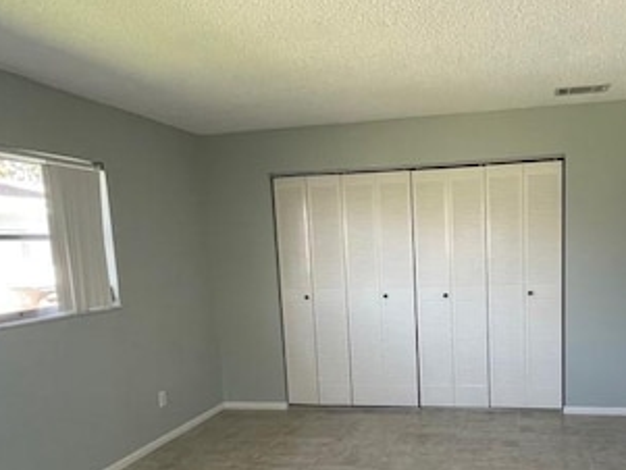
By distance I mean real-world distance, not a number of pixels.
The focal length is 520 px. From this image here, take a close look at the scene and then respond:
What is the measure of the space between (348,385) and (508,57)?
2.87 meters

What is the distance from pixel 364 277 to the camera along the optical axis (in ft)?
14.3

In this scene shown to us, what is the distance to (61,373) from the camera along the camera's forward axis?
3.30 m

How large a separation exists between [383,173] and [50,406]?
2.76m

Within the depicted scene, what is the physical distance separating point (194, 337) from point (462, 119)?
2.78 meters

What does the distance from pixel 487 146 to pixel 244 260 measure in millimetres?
2250

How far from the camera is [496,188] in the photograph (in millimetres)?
3948

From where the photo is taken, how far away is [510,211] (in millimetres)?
3900

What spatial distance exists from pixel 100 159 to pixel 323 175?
158 centimetres

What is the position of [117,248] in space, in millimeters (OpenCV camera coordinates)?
(-1225, 139, 3821)

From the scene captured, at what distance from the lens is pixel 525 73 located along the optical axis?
3.06 m

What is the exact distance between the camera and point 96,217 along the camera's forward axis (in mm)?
3720

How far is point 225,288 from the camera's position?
4.80 meters

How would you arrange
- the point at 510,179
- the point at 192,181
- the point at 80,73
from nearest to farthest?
the point at 80,73
the point at 510,179
the point at 192,181

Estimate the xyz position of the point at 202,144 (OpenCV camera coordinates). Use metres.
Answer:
(-0.84, -0.70, 4.84)

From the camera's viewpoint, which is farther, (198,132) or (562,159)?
(198,132)

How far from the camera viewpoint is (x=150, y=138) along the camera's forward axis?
4.28 meters

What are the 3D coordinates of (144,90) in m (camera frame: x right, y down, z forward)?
(-0.93, -0.81, 3.58)

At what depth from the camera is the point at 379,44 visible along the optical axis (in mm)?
2710

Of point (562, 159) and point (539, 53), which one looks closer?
point (539, 53)

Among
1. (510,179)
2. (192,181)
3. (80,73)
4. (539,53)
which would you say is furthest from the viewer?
(192,181)

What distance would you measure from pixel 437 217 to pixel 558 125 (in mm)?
1124

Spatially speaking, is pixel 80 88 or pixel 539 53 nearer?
pixel 539 53
